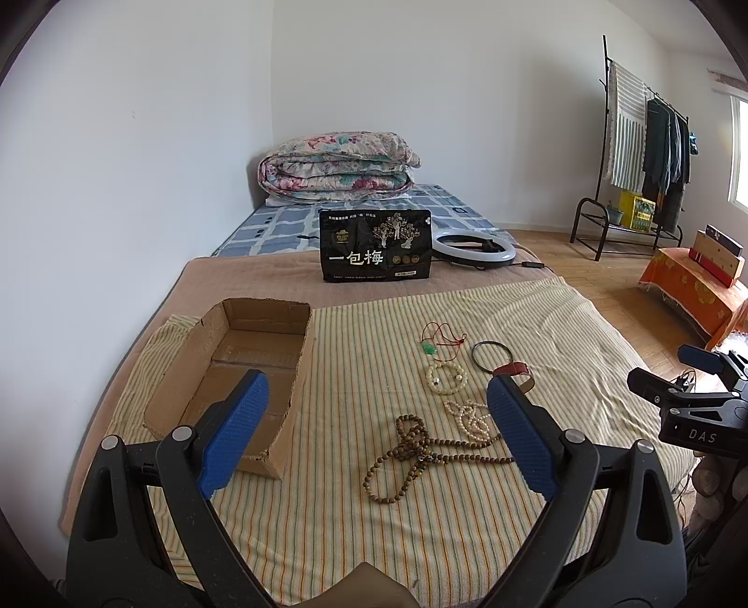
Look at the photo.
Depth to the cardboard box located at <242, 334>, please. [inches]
I'd estimate 17.4 in.
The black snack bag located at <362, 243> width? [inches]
Around 5.8 in across.
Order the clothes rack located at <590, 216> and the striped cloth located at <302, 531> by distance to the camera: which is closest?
The striped cloth is nearer.
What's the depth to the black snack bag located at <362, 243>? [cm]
That's 59.0 cm.
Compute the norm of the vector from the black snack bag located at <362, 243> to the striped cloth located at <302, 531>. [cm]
Best guess: 51.3 cm.
